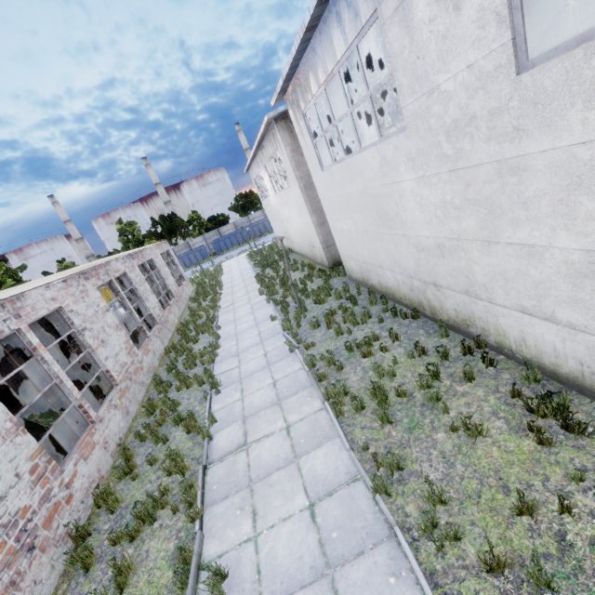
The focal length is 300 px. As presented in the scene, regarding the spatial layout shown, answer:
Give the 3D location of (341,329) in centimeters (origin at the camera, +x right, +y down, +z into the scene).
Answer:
(141, 103, 952)

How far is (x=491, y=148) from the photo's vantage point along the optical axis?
4.47 metres

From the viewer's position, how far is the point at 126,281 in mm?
15203

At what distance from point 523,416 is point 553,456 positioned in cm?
75

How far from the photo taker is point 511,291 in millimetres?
5309

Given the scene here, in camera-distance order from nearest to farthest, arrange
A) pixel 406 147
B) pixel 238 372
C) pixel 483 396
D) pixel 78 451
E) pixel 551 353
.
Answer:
pixel 551 353, pixel 483 396, pixel 406 147, pixel 78 451, pixel 238 372

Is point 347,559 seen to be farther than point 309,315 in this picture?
No

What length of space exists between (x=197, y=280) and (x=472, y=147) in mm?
29549

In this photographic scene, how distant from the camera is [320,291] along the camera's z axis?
13555 mm

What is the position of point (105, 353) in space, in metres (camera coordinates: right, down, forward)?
(-6.59, 1.93, 10.21)

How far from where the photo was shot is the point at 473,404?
5512mm

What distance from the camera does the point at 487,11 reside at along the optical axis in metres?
3.72

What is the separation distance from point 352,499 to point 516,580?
7.06 ft

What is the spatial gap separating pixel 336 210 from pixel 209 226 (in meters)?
51.6

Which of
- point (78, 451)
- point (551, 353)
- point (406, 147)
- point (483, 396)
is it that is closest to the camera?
point (551, 353)

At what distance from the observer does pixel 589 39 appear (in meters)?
3.03

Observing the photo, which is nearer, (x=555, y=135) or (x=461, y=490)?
(x=555, y=135)

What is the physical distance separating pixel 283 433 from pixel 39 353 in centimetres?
649

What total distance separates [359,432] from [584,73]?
19.8ft

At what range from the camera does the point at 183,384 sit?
10.3m

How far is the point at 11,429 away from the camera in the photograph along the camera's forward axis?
5980 mm

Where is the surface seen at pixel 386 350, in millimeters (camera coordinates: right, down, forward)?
(2367, 1400, 7930)

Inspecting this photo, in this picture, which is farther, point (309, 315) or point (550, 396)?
point (309, 315)
